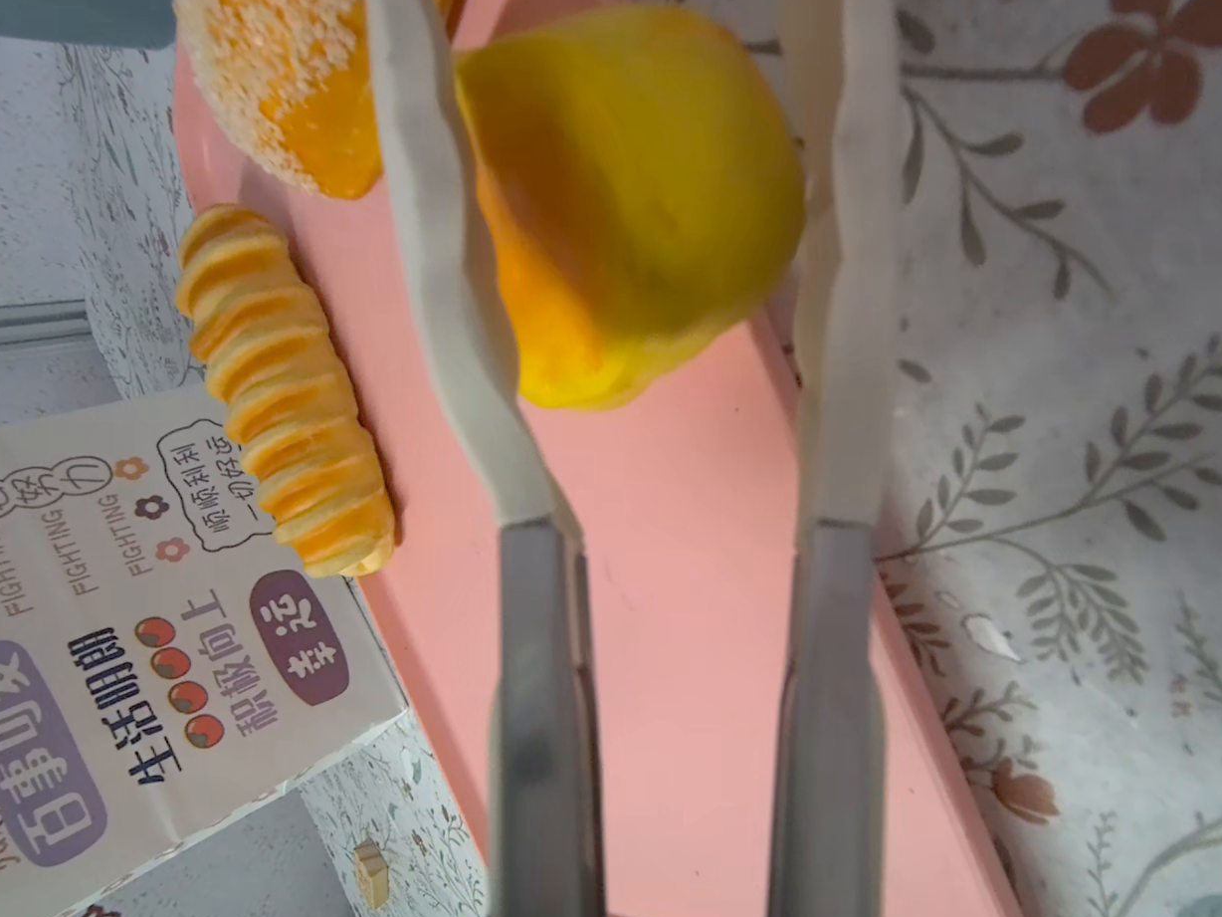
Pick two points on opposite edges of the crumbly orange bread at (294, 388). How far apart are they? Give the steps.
Physical size ≈ 4.7 cm
Edge pixels: (228, 417), (343, 367)
Size in the image = sqrt((343 - 228)^2 + (417 - 367)^2) = 125 px
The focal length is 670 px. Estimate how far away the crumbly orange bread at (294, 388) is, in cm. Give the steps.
Distance from the camera = focal length * physical size / size in the image = 670 * 4.7 / 125 = 25.2 cm
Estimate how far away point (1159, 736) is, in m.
0.11
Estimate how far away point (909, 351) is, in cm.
12.0
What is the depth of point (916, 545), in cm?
13.0
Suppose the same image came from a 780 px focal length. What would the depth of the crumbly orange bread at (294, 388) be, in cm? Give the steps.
Distance from the camera = focal length * physical size / size in the image = 780 * 4.7 / 125 = 29.3 cm
